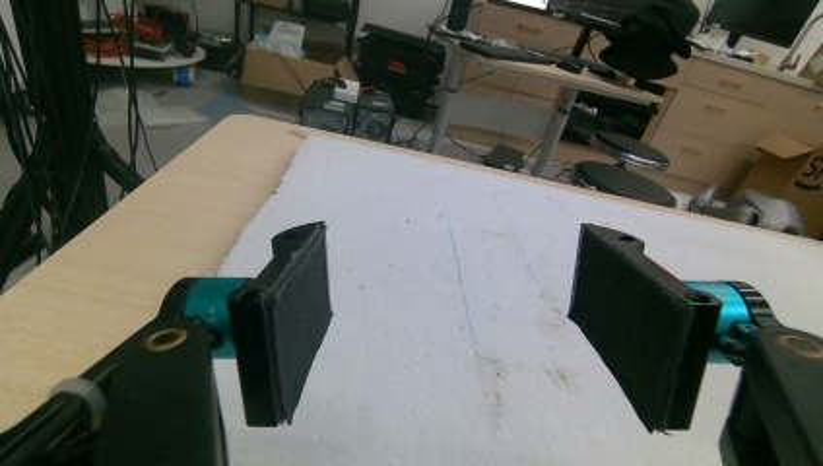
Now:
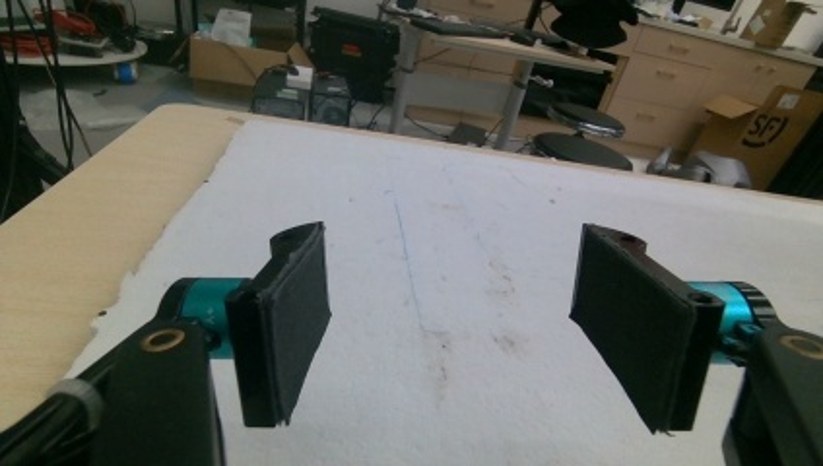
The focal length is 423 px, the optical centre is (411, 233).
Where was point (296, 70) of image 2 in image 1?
[344, 84]
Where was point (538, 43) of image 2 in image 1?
[585, 71]
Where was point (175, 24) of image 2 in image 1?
[233, 33]
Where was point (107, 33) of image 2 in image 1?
[171, 39]
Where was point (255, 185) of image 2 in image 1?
[318, 200]
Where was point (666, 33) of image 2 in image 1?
[719, 68]
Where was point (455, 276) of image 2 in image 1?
[507, 305]
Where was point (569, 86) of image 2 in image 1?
[613, 115]
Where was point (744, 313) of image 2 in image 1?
on the gripper
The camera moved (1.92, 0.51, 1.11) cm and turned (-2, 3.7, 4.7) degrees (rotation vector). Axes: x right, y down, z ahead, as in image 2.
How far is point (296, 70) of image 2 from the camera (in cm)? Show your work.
In image 1: (344, 84)
Lens distortion: small
With the camera's turn undone = (344, 84) rotated by (2, -3.7, -4.7) degrees = (302, 72)
Shift in x = 302 - 296 = 6 px, too small to triangulate
Depth by eye ≈ 161.0 cm
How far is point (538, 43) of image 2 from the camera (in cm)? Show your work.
In image 1: (585, 71)
Lens distortion: small
With the camera's turn undone = (585, 71) rotated by (2, -3.7, -4.7) degrees = (542, 45)
Shift in x = 542 - 538 = 4 px, too small to triangulate
Depth by eye ≈ 167.4 cm
